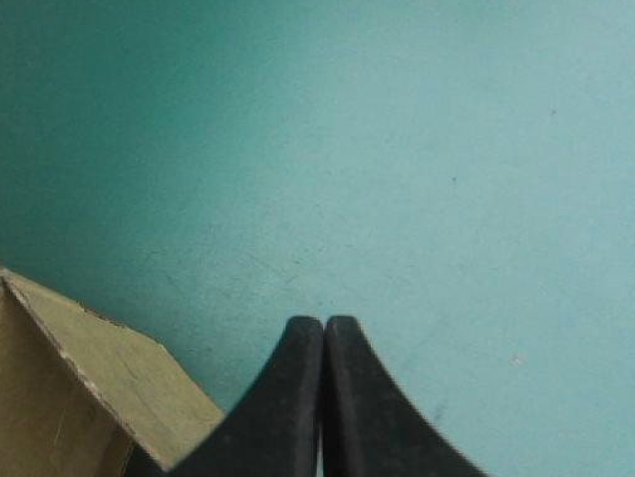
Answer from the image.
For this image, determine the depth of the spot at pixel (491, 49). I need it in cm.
Along the camera's viewing axis, the spot at pixel (491, 49) is 43.0 centimeters out.
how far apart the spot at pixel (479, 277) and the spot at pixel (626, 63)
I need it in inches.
The 3D distance between the spot at pixel (479, 277) and the spot at pixel (626, 63) comes to 7.6 inches.
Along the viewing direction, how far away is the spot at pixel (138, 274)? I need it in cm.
Relative to the camera, the spot at pixel (138, 274) sits at a depth of 37.4 centimeters.
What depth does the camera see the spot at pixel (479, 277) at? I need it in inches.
Relative to the camera, the spot at pixel (479, 277) sits at a depth of 15.6 inches.
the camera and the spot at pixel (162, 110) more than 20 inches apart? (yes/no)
No.
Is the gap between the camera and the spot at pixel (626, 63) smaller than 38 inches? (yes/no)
Yes.
